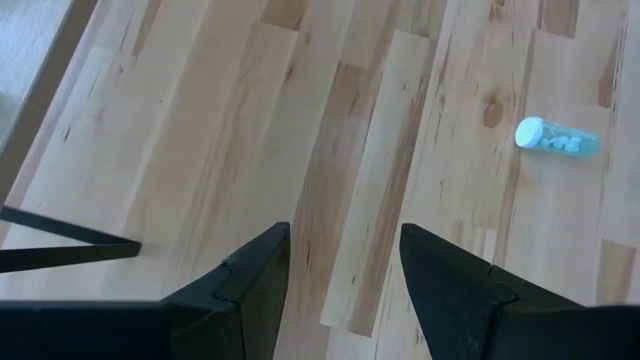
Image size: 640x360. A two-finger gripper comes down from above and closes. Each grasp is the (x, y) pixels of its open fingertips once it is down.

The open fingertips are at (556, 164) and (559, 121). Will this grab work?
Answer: Yes

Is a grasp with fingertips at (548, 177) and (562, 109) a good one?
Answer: Yes

